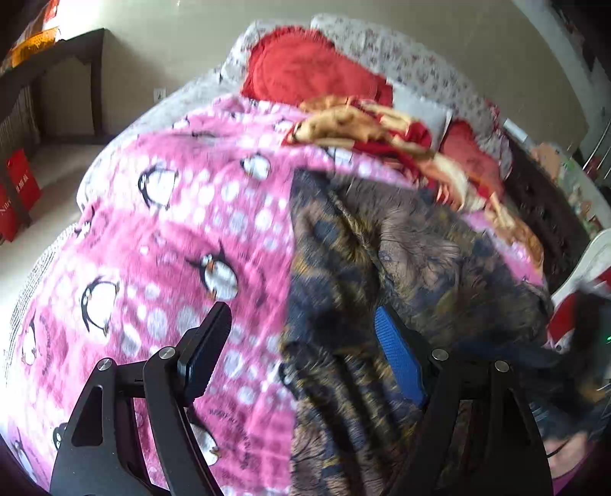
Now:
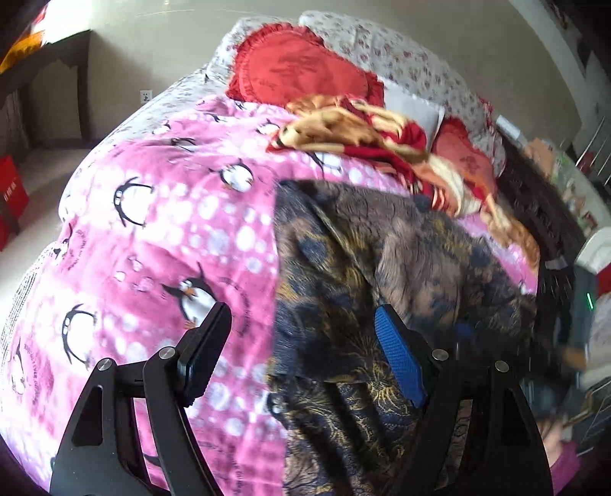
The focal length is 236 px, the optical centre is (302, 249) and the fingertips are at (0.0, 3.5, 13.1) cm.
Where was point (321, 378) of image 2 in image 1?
[331, 349]
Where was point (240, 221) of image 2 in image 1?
[259, 205]
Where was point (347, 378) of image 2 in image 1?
[355, 351]
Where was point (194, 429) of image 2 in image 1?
[207, 396]
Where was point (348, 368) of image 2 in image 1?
[356, 341]
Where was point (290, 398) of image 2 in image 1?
[301, 367]
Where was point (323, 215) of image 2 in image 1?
[335, 200]
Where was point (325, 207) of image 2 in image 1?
[337, 194]
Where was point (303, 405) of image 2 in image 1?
[313, 375]
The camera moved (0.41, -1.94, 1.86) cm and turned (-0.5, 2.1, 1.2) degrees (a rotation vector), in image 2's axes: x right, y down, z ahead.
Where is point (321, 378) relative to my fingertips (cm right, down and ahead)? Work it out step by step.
Same point in image 1: (331, 349)
Lens distortion: too large to triangulate
Depth by eye ≈ 15.4 cm
Right of the camera ≈ 1.4 cm
Down from the camera ≈ 9.5 cm
From the fingertips = (right, down, depth) - fingertips = (1.4, 9.5, 15.4) - (0.0, 3.5, 13.1) = (1.4, 6.0, 2.3) cm
If I closed now, would that point be between the fingertips? no
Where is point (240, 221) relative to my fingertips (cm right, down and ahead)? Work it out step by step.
Same point in image 1: (259, 205)
Lens distortion: too large to triangulate
Depth by eye ≈ 20.4 cm
Right of the camera ≈ -5.5 cm
Down from the camera ≈ -2.5 cm
From the fingertips = (right, down, depth) - fingertips = (-5.5, -2.5, 20.4) - (0.0, 3.5, 13.1) = (-5.5, -6.0, 7.3) cm
If I closed now, would that point be between the fingertips? no
